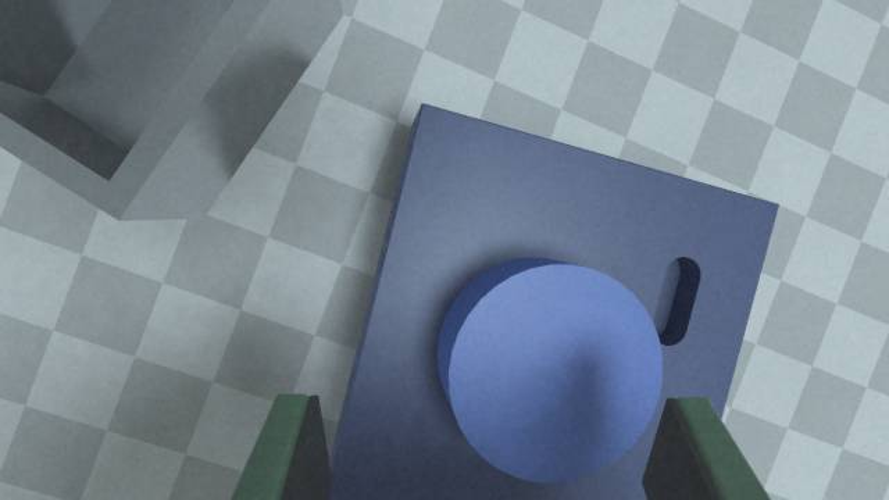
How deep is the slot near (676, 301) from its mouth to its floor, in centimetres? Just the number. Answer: 1.0
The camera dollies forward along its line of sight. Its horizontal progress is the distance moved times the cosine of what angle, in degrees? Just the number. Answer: 82
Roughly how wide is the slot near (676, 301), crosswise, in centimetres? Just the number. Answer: 1.0
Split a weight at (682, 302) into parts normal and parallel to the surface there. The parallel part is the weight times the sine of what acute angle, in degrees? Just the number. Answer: 90
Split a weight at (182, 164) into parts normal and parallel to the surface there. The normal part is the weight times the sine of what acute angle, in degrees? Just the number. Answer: 0
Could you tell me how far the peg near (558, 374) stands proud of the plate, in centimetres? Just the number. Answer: 2.0
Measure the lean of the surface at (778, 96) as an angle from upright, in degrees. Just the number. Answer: 90
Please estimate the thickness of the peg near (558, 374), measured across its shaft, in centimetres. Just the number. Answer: 5.0
